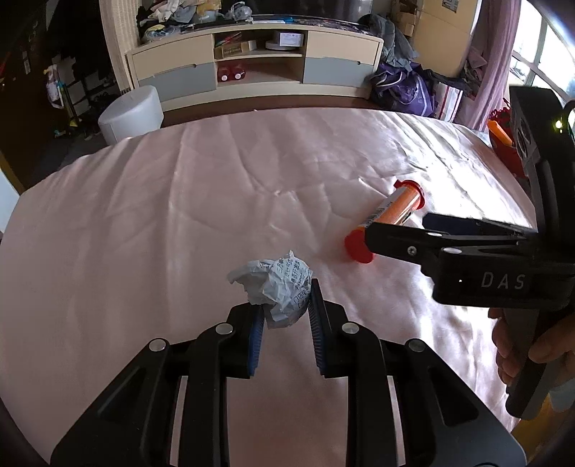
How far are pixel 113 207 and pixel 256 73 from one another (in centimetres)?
136.1

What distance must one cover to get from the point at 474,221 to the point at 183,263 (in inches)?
9.27

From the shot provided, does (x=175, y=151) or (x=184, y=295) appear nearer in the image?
(x=184, y=295)

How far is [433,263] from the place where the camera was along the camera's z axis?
2.91 inches

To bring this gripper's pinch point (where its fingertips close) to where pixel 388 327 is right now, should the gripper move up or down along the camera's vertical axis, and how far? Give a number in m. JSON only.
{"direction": "down", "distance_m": 0.035}

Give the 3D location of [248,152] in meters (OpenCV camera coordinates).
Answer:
(-0.044, -0.086, 0.227)

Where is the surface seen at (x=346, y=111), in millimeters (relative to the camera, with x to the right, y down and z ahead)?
(91, -185, 299)

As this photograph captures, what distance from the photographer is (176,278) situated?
0.482ft

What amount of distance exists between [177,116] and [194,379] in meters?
1.318

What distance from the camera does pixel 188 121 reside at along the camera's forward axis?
3.260 feet

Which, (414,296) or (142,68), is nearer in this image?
(414,296)

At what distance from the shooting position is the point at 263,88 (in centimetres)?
109.4

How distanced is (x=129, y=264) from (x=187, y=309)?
0.068 m

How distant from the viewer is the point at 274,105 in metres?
1.104

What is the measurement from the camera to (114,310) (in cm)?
12.6

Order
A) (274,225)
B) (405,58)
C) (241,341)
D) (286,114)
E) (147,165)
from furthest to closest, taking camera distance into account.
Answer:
(405,58) → (286,114) → (147,165) → (274,225) → (241,341)

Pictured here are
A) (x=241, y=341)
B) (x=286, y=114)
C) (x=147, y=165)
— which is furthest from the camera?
(x=286, y=114)

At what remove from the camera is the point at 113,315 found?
0.123 m

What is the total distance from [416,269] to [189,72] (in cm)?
131.2

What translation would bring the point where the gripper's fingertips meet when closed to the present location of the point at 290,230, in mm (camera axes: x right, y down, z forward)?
(2, -36, 47)

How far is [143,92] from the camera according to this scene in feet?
2.390

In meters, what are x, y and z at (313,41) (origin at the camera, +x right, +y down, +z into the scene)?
(0.137, -1.033, 0.867)

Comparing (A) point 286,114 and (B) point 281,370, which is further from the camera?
(A) point 286,114

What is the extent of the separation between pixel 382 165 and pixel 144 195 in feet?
0.855

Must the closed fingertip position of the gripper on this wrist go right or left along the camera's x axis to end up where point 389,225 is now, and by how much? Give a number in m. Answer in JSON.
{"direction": "right", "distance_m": 0.055}

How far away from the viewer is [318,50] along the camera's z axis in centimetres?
91.8

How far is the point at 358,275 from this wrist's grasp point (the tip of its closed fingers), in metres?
0.060
